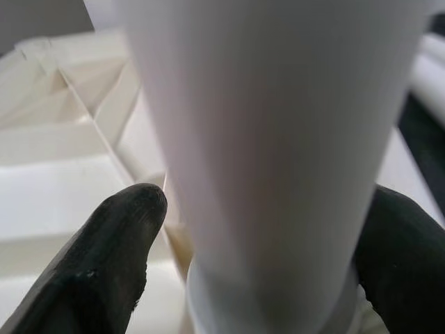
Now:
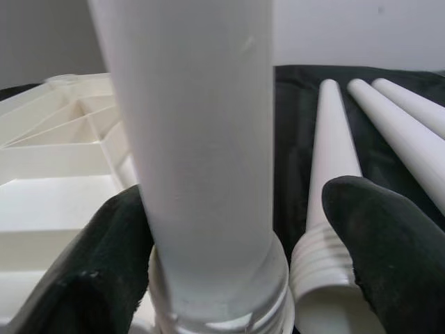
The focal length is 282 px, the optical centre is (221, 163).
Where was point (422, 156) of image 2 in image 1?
out of view
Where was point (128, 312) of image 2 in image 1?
on the gripper
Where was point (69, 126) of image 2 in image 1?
[52, 102]
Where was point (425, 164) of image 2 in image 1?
out of view
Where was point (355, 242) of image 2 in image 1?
on the gripper
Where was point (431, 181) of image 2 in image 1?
out of view
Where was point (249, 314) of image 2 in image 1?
out of view
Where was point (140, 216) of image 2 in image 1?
on the gripper
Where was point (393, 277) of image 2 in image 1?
on the gripper
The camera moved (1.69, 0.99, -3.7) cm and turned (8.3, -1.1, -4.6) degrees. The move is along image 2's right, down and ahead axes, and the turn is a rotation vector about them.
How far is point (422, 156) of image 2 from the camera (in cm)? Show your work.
Match in image 1: out of view, so can't triangulate
Depth by eye ≈ 18.8 cm
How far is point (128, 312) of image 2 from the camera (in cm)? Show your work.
Match in image 1: it moves with the camera, so can't triangulate
Depth by eye ≈ 6.3 cm
